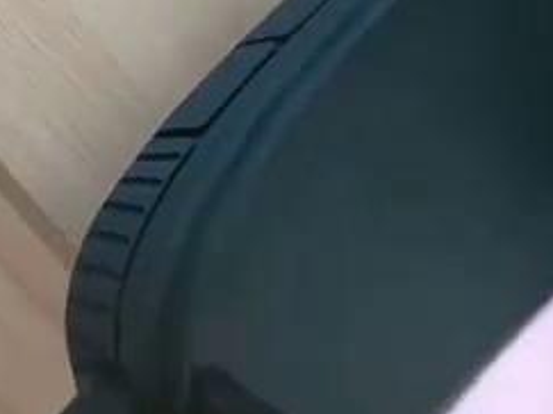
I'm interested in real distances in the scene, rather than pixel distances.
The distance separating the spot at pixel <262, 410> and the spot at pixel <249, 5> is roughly 11.2 centimetres.
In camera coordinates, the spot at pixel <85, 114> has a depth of 14.8 centimetres.
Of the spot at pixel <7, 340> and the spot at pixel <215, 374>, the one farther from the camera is the spot at pixel <7, 340>.
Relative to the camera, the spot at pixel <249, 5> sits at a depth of 17.6 centimetres.
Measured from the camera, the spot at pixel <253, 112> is 12.2 centimetres away.
